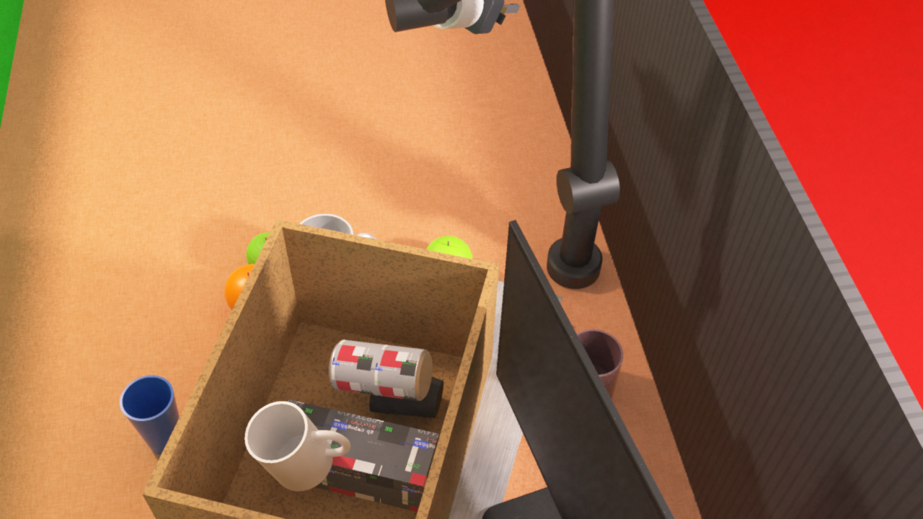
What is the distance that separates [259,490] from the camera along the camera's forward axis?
4.105 ft

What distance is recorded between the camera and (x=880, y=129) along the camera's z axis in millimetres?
2752

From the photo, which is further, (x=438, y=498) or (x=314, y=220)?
(x=314, y=220)

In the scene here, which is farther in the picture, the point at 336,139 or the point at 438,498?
the point at 336,139

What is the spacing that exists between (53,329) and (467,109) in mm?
781

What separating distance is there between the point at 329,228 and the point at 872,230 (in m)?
1.667

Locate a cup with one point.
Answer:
(148, 404)

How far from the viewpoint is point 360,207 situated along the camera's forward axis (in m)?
1.568

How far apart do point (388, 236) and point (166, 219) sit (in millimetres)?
361

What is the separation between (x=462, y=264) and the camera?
3.996 ft

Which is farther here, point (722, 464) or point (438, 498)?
point (722, 464)

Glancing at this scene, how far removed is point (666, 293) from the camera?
1.659 m

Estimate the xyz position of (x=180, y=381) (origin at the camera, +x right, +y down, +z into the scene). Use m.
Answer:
(-0.398, 0.173, 1.356)

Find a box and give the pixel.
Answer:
(376,458)

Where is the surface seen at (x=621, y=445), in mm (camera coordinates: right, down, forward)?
(147, 172, 881)

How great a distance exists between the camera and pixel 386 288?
1299mm

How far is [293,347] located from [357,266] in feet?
0.646

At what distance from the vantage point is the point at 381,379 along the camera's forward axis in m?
1.210

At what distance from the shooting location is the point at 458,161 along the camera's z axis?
1.638 metres
